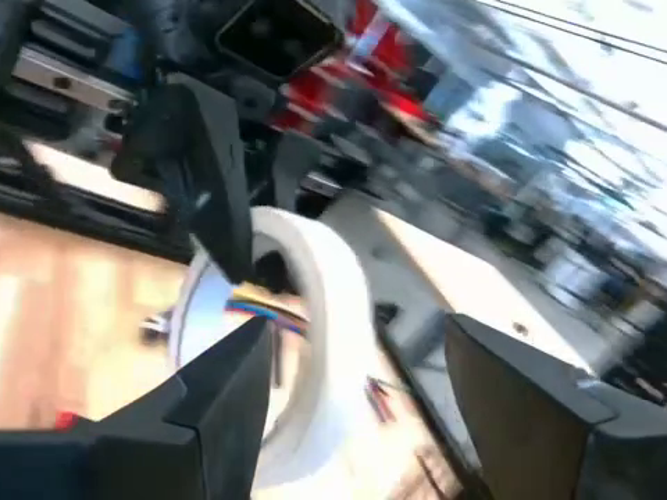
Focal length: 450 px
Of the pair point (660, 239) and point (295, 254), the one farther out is point (660, 239).
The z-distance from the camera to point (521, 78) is 394 centimeters.
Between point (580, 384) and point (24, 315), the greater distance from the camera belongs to point (24, 315).
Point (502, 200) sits 384 centimeters from the camera.
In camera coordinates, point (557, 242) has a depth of 377 centimeters.
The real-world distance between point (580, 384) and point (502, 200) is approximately 404 centimeters.
